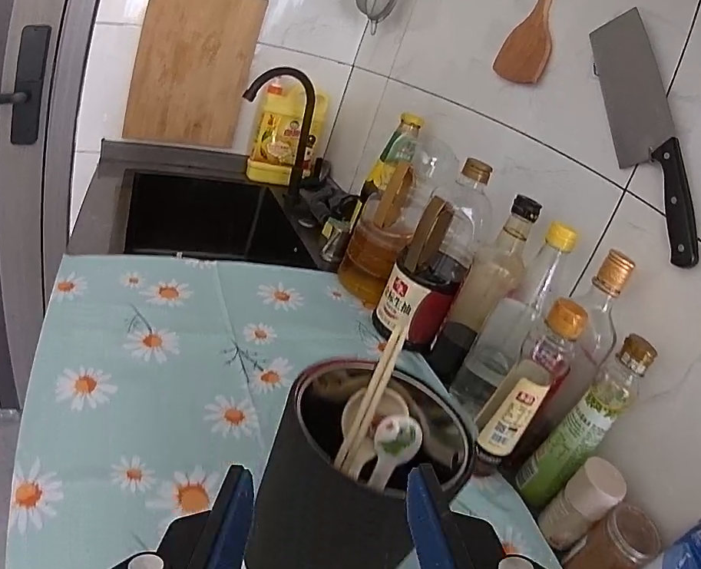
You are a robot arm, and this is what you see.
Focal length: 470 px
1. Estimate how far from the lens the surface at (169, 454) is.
14.1 inches.
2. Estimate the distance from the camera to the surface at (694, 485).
12.6 inches.
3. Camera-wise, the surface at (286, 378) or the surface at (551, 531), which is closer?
The surface at (551, 531).
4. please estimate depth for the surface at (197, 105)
37.7 inches.
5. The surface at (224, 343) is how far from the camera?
20.2 inches.
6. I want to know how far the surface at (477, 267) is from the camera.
21.1 inches.
